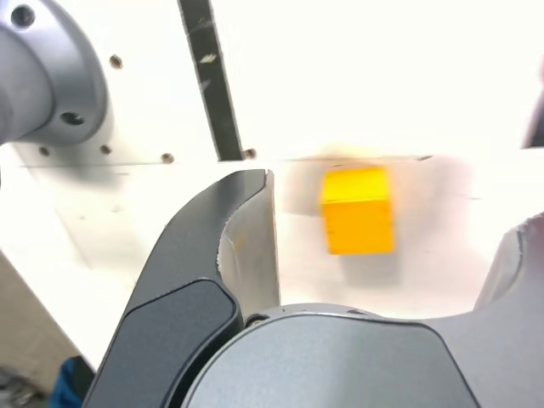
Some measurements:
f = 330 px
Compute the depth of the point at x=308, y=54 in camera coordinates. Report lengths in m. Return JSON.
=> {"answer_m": 0.186}
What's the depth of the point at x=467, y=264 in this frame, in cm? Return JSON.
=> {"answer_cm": 24.6}
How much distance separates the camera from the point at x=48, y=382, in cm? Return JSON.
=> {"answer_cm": 258.7}
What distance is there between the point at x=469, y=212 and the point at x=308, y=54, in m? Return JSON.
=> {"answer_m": 0.148}
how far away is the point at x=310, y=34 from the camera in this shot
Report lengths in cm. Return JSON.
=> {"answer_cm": 18.0}
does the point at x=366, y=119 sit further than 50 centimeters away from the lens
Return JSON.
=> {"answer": false}
